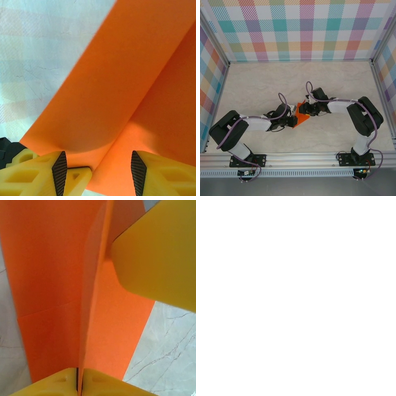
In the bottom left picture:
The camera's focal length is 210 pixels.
1. Does the half-folded orange paper at <49, 253> lie left or right of the jaws?
Left, that's it.
